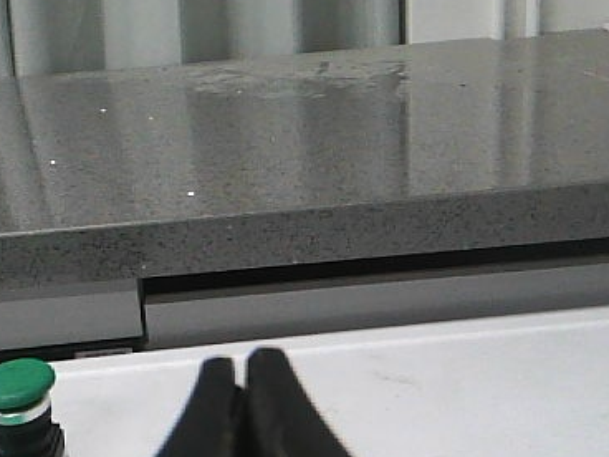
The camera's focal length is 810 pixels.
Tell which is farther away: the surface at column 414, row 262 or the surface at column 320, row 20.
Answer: The more distant is the surface at column 320, row 20.
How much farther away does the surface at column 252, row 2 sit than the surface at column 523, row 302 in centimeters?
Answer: About 54.5 centimeters.
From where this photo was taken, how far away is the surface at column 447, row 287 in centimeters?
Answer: The camera is 59.0 centimeters from the surface at column 447, row 287.
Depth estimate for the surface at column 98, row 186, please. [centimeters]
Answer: About 59.9 centimeters from the camera.
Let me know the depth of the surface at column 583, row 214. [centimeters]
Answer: Approximately 56.4 centimeters.
